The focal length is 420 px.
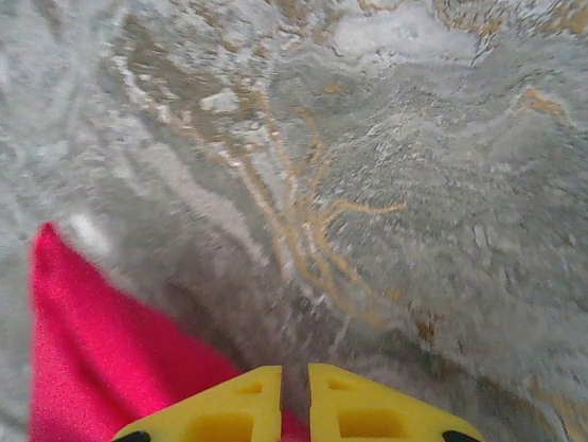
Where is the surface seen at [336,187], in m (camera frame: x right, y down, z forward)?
(0.013, -0.010, 0.123)

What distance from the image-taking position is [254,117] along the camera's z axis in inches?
5.37

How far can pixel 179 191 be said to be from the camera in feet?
0.518

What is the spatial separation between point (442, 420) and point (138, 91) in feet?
0.512

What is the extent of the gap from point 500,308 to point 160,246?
124 mm

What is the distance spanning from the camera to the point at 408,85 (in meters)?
0.110

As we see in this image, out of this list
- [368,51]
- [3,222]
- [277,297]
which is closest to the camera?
[368,51]

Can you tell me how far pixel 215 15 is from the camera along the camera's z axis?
5.56 inches

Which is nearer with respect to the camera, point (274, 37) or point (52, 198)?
point (274, 37)

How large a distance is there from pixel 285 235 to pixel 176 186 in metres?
0.052

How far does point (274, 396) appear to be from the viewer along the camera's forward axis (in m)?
0.075

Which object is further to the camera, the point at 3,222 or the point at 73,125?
the point at 3,222

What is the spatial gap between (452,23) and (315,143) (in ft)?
0.156

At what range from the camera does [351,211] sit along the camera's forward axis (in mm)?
121

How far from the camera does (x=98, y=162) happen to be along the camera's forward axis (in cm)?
18.3

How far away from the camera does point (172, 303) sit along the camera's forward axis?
0.166 meters

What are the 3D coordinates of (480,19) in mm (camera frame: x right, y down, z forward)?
(45, -48, 99)

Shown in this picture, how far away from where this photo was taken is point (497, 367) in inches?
4.09

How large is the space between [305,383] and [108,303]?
7.0cm

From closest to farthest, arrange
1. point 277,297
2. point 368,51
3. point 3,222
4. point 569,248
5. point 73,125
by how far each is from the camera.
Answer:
point 569,248, point 368,51, point 277,297, point 73,125, point 3,222

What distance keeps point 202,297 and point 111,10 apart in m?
0.123

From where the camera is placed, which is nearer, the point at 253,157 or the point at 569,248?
the point at 569,248

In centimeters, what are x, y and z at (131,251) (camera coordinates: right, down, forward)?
(-7.0, 1.3, 17.6)
